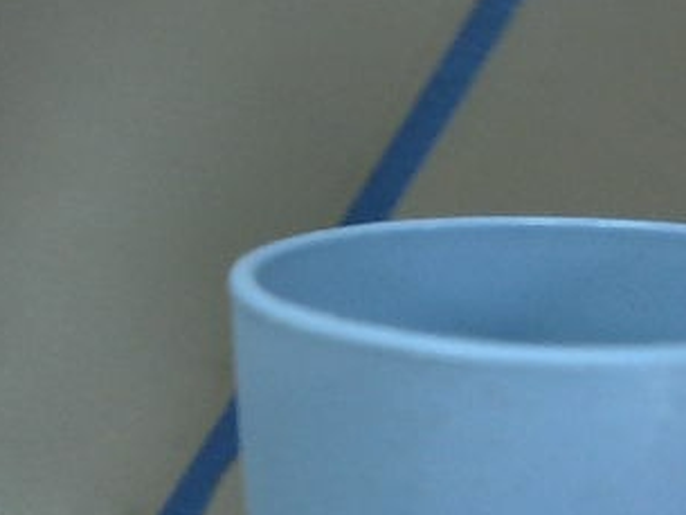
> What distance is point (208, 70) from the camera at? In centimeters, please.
27.3 centimeters
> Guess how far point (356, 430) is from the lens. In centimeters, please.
11.4 centimeters
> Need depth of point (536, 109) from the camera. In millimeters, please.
260 millimeters
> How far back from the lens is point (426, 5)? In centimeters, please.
26.6 centimeters
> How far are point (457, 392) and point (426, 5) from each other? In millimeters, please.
178 millimeters
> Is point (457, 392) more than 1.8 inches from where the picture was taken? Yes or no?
yes
